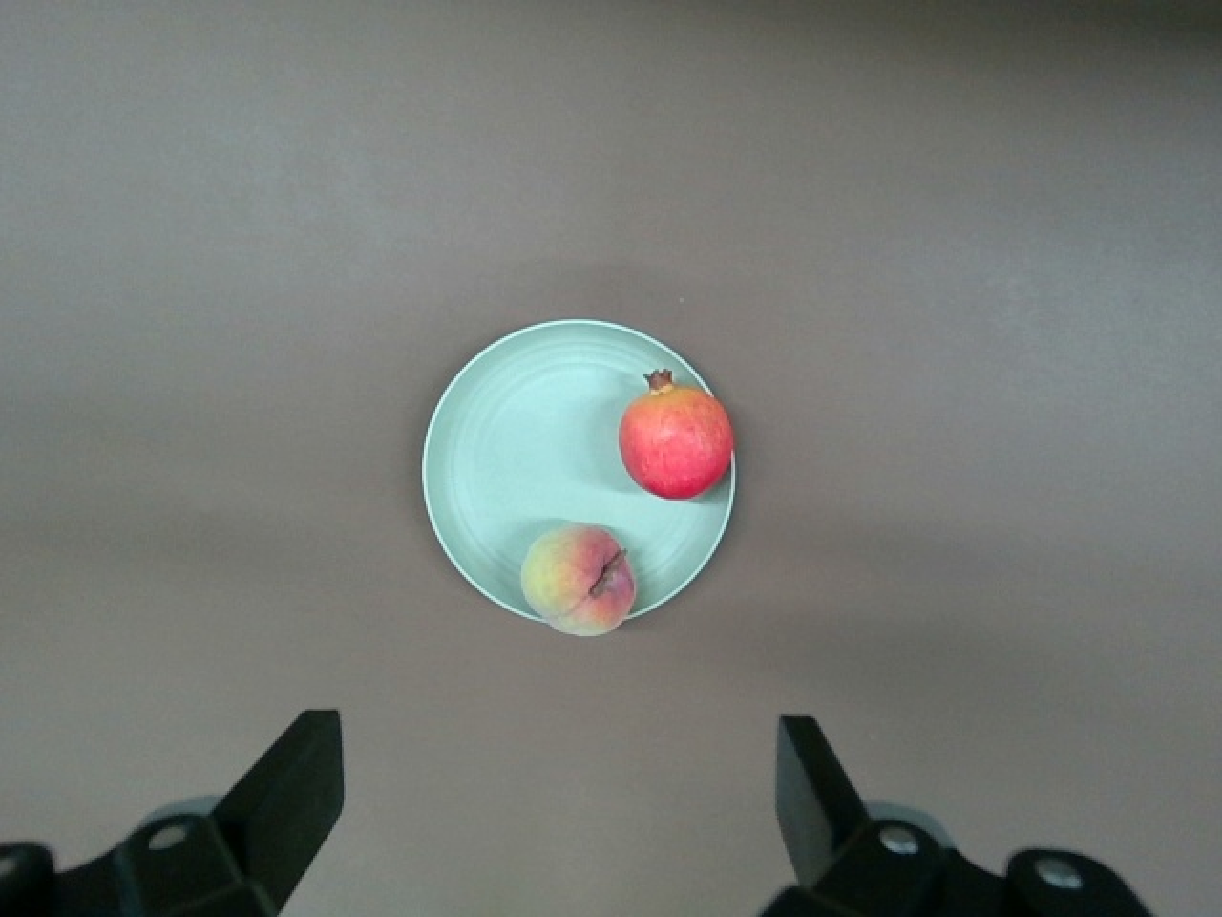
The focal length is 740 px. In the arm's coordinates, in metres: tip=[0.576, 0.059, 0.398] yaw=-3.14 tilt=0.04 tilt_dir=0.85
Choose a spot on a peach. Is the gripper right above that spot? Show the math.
Peach: at (579, 583)
Spot straight below the gripper: (610, 464)
Error right in the image ≈ -0.020 m
Error up in the image ≈ -0.071 m
Image right, in the arm's axes = (cos(yaw), sin(yaw)) = (cos(-3.14), sin(-3.14)) = (-1.000, -0.002)
Image up, in the arm's axes = (-sin(yaw), cos(yaw)) = (0.002, -1.000)
Move = error right · image right + error up · image up = -0.020 · (-1.000, -0.002) + (-0.071) · (0.002, -1.000) = (0.020, 0.071) m
New position = tip + move = (0.576, 0.059) + (0.020, 0.071) = (0.596, 0.130) m
Length of the move = √(0.020² + 0.071²) = 0.074 m
Lined up (within 0.02 m)? 0.074 ≥ 0.02, so no
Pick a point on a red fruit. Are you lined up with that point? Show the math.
Red fruit: at (676, 438)
Spot straight below the gripper: (610, 464)
Error right in the image ≈ 0.044 m
Error up in the image ≈ 0.028 m
Image right, in the arm's axes = (cos(yaw), sin(yaw)) = (cos(-3.14), sin(-3.14)) = (-1.000, -0.002)
Image up, in the arm's axes = (-sin(yaw), cos(yaw)) = (0.002, -1.000)
Move = error right · image right + error up · image up = 0.044 · (-1.000, -0.002) + 0.028 · (0.002, -1.000) = (-0.044, -0.028) m
New position = tip + move = (0.576, 0.059) + (-0.044, -0.028) = (0.532, 0.031) m
Length of the move = √((-0.044)² + (-0.028)²) = 0.052 m
Lined up (within 0.02 m)? 0.052 ≥ 0.02, so no
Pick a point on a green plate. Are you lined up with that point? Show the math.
Green plate: at (524, 428)
Spot straight below the gripper: (610, 464)
Error right in the image ≈ -0.064 m
Error up in the image ≈ 0.027 m
Image right, in the arm's axes = (cos(yaw), sin(yaw)) = (cos(-3.14), sin(-3.14)) = (-1.000, -0.002)
Image up, in the arm's axes = (-sin(yaw), cos(yaw)) = (0.002, -1.000)
Move = error right · image right + error up · image up = -0.064 · (-1.000, -0.002) + 0.027 · (0.002, -1.000) = (0.064, -0.027) m
New position = tip + move = (0.576, 0.059) + (0.064, -0.027) = (0.640, 0.032) m
Length of the move = √(0.064² + (-0.027)²) = 0.069 m
Lined up (within 0.02 m)? 0.069 ≥ 0.02, so no
